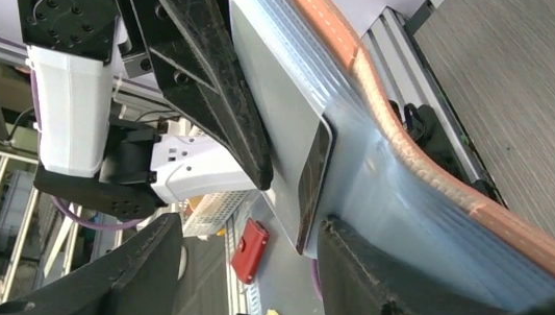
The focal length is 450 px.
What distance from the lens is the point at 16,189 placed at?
12.498 feet

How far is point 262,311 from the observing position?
0.781 m

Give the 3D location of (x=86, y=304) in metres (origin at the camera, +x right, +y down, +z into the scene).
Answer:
(-0.031, 0.024, 0.071)

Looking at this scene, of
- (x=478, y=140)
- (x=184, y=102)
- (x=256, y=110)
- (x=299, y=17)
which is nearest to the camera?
(x=299, y=17)

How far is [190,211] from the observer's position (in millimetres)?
994

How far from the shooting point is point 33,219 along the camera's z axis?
373.9cm

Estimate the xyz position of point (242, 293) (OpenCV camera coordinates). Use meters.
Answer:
(-0.070, 0.265, 0.870)

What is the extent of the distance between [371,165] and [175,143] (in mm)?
386

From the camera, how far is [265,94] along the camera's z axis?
5.22 inches

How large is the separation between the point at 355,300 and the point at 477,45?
50.7 centimetres

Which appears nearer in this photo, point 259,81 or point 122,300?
point 122,300

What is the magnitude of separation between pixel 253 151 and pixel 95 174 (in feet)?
1.130

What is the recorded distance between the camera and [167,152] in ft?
1.535

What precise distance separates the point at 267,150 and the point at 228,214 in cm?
88.2

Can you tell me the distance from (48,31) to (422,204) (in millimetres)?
270

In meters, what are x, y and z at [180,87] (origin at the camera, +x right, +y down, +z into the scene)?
(-0.041, -0.030, 0.189)

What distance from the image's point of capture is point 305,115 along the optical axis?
11.3cm

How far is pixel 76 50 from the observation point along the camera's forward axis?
0.994 feet

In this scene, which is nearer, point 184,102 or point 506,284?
point 506,284

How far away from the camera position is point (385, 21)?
697 millimetres

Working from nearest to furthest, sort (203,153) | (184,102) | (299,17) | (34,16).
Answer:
(299,17) < (184,102) < (34,16) < (203,153)

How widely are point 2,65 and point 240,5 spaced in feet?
2.201

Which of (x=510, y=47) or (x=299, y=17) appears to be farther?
(x=510, y=47)
